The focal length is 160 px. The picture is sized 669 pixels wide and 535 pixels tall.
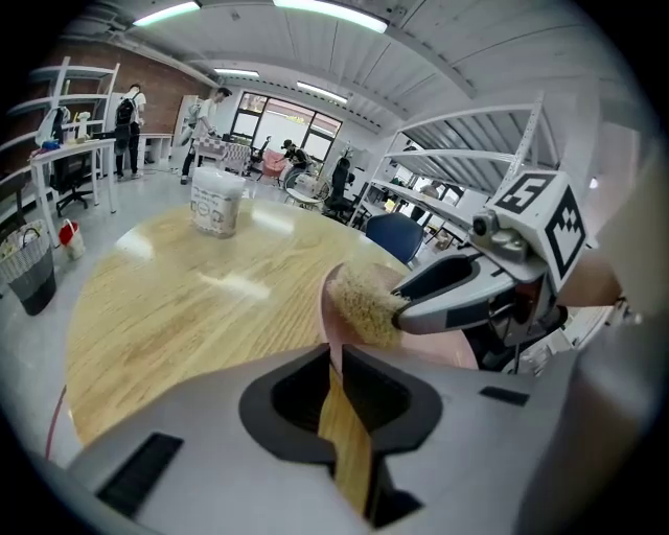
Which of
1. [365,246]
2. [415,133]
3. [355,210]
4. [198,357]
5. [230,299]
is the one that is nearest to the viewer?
[198,357]

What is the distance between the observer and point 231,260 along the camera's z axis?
17.6 centimetres

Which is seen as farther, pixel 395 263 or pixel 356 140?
pixel 356 140

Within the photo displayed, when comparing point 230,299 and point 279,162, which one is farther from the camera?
point 279,162

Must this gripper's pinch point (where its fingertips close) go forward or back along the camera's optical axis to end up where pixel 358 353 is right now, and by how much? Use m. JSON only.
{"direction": "back", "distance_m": 0.020}

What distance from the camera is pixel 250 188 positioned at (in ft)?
9.839

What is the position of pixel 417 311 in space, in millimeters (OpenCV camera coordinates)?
(68, 37, 116)

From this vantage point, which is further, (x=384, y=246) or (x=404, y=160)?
(x=404, y=160)

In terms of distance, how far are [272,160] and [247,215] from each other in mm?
4799

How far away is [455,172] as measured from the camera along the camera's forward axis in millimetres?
1219

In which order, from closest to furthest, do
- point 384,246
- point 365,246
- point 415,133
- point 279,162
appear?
point 365,246, point 384,246, point 415,133, point 279,162

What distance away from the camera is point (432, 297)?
0.118 metres

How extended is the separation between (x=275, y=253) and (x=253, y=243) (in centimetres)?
3.7

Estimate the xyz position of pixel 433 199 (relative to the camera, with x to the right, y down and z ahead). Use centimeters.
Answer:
(76.0, -51.3, 103.0)

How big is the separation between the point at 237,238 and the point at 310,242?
13.0 cm

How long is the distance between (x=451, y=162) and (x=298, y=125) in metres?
5.174

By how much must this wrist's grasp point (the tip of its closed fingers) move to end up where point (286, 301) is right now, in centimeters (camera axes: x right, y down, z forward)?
(-5.9, -1.5, 5.8)

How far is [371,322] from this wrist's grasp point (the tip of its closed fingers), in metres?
0.033

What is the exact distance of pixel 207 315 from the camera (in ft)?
0.377

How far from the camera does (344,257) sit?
0.308 m

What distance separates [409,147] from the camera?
175.9cm

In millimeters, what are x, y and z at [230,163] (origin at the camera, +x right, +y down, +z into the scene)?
(-1708, -1717, 2079)

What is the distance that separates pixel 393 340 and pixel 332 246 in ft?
0.762

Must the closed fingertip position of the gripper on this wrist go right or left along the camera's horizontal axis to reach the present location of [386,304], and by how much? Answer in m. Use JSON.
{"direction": "right", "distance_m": 0.038}

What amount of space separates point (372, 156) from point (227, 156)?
447.3 cm

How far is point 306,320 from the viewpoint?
0.526ft

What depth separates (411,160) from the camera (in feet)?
5.414
